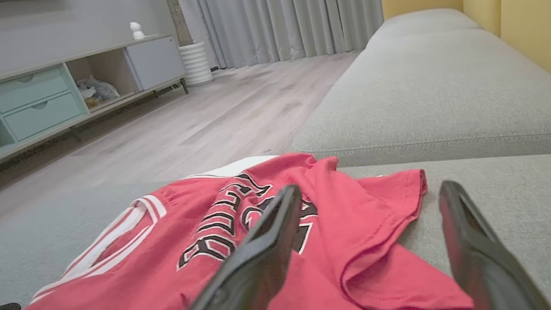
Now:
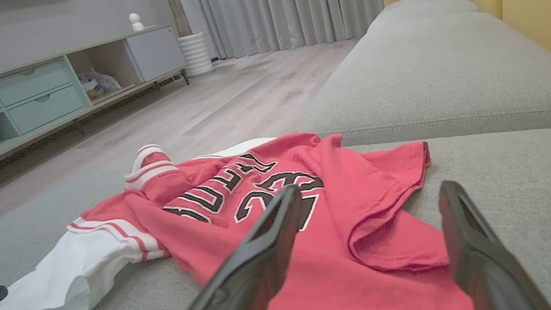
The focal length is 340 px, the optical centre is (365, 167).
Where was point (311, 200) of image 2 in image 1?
[305, 229]
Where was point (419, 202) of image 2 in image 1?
[414, 235]
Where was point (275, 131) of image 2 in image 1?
[272, 143]
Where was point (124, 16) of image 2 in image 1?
[125, 25]
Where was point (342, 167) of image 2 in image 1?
[337, 194]
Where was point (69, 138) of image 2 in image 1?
[65, 145]
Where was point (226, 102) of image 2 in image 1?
[224, 112]
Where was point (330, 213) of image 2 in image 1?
[324, 245]
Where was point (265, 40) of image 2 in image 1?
[265, 50]
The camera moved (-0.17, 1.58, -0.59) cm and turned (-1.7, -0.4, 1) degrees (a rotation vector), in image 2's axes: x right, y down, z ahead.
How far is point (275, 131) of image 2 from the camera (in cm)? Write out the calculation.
Match in image 1: (272, 143)
Lens distortion: small
With the camera's turn undone = (272, 143) rotated by (1.7, 0.4, -1) degrees = (274, 135)
Shift in y = 135 - 131 = 4 px, too small to triangulate
Depth by eye ≈ 157.2 cm
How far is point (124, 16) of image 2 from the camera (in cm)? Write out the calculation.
Match in image 1: (125, 25)
Lens distortion: small
With the camera's turn undone = (125, 25) rotated by (1.7, 0.4, -1) degrees = (123, 18)
Shift in y = 18 - 16 = 2 px, too small to triangulate
Depth by eye ≈ 265.8 cm
